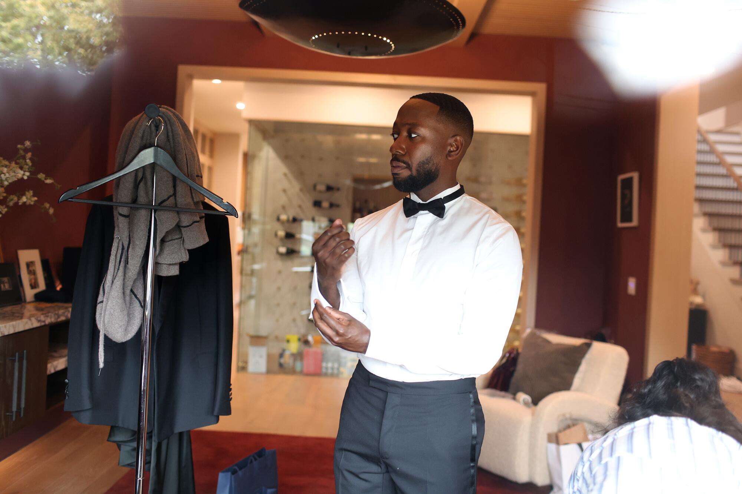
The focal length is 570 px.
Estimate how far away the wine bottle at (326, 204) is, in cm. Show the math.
Edge pixels: (312, 203), (339, 206)
True span ≈ 29.6 cm
Apparent span = √((339 - 312)² + (206 - 203)²) = 27 px
Distance = focal length × true span / apparent span = 570 × 29.6 / 27 = 624.9 cm
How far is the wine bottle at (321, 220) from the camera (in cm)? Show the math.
Edge pixels: (312, 217), (332, 222)
True span ≈ 23.3 cm
Apparent span = √((332 - 312)² + (222 - 217)²) = 21 px
Distance = focal length × true span / apparent span = 570 × 23.3 / 21 = 632.4 cm
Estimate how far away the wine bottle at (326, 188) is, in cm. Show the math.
Edge pixels: (313, 187), (339, 188)
True span ≈ 29.0 cm
Apparent span = √((339 - 313)² + (188 - 187)²) = 26 px
Distance = focal length × true span / apparent span = 570 × 29.0 / 26 = 635.8 cm
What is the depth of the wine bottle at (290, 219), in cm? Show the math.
Edge pixels: (276, 217), (302, 220)
True span ≈ 28.0 cm
Apparent span = √((302 - 276)² + (220 - 217)²) = 26 px
Distance = focal length × true span / apparent span = 570 × 28.0 / 26 = 613.8 cm
